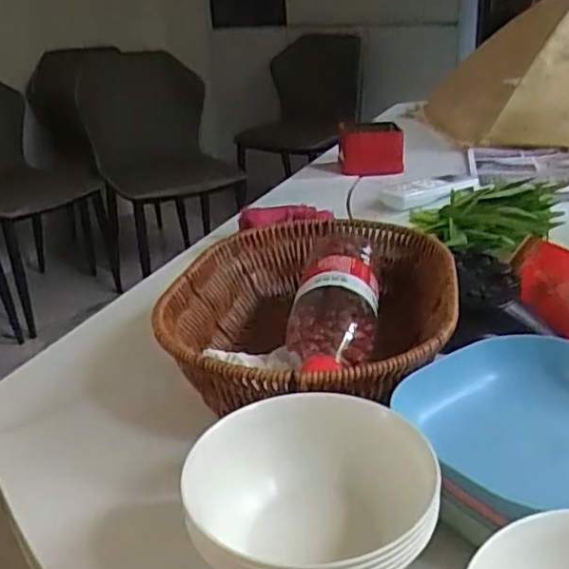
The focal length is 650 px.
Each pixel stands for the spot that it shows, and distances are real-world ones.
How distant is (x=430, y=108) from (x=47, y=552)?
1292mm

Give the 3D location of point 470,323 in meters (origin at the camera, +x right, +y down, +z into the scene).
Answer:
(0.135, 0.029, 0.467)

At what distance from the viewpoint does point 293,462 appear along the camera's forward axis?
1.120ft

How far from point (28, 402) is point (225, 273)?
17.8 centimetres

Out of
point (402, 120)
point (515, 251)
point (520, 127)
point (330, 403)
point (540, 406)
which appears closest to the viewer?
point (330, 403)

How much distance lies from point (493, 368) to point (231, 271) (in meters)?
0.231

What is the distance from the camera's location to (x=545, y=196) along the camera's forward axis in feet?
2.111

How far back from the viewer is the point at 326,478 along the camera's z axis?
340 mm

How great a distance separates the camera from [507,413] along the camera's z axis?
1.236 ft

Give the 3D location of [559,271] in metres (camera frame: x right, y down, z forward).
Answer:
(0.229, -0.011, 0.533)

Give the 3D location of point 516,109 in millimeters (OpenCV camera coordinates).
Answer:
(401, -301, 1121)

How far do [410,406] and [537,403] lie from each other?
0.076m

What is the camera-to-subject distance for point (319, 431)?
1.109 ft

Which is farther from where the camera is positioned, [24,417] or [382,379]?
[24,417]

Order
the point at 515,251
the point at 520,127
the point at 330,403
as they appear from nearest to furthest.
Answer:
the point at 330,403, the point at 515,251, the point at 520,127

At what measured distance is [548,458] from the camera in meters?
0.352

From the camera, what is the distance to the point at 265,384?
0.359 meters

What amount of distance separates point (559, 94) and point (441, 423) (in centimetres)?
92.3

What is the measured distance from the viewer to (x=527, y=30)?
4.427ft

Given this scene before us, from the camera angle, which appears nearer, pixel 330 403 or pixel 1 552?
pixel 330 403

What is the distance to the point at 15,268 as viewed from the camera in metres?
2.328

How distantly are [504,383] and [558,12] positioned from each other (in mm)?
1186

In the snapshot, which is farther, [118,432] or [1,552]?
[1,552]
